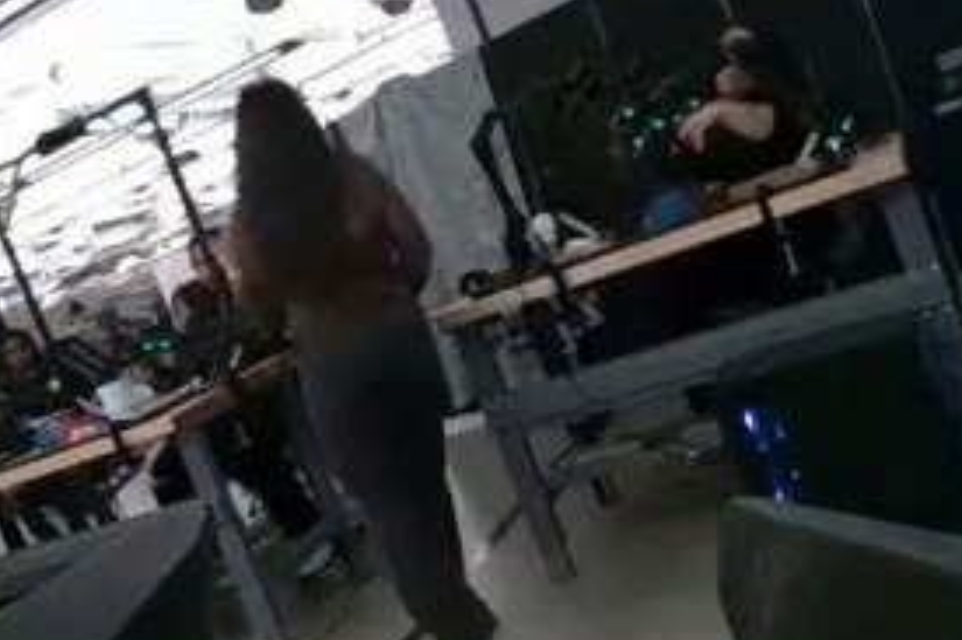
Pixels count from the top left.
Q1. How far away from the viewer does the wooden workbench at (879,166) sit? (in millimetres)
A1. The camera is separated from the wooden workbench at (879,166) by 2606 millimetres.

